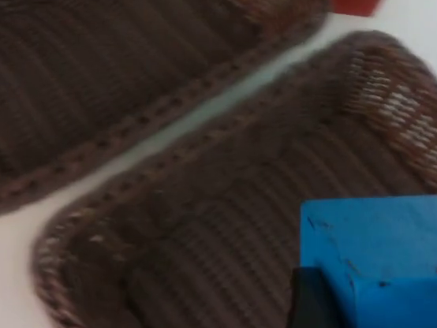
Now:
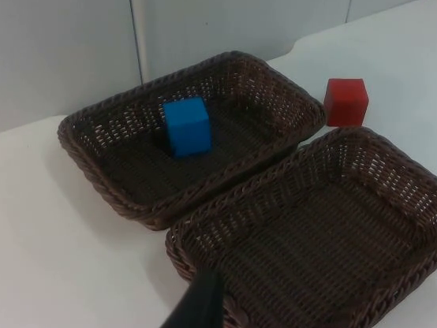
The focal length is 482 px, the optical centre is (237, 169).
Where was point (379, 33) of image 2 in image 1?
out of view
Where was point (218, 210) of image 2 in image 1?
[134, 193]
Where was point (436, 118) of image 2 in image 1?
out of view
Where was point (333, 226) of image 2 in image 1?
hidden
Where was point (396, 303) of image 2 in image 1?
out of view
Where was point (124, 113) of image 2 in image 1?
out of view
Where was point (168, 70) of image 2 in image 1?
out of view
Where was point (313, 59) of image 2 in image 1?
out of view
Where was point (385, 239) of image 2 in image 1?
hidden
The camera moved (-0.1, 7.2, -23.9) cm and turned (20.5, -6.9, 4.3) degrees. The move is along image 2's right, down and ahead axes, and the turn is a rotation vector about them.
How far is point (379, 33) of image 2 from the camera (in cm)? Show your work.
Match in image 1: out of view, so can't triangulate
Estimated depth ~ 86.5 cm
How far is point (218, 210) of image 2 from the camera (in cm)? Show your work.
Match in image 1: (134, 193)
Lens distortion: small
Without the rotation = (134, 193) rotated by (-20.5, 6.9, -4.3) degrees = (197, 381)
Shift in y = 381 - 210 = 171 px
Pixels from centre = 381 - 169 = 212 px
Depth = (focal length * move down - pixels from centre * move ahead) / shift = (482 * 7.2 - 212 * (-23.9)) / 171 = (3470.4 - (-5066.8)) / 171 = 8537.2 / 171 = 49.9 cm
